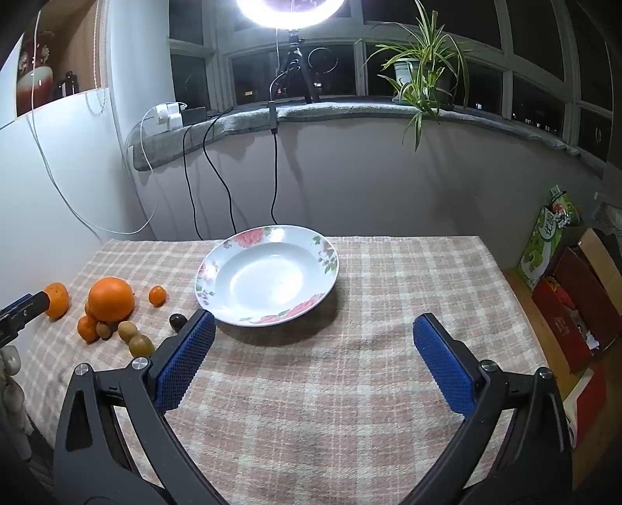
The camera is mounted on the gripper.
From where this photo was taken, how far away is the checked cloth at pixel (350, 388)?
The depth is 183 mm.
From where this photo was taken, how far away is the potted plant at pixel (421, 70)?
The depth is 289 mm.
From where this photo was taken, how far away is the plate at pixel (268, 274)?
The depth is 310 mm.
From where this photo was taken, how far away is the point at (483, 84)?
The depth is 807 mm.
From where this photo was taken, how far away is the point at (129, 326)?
The depth is 220 mm.
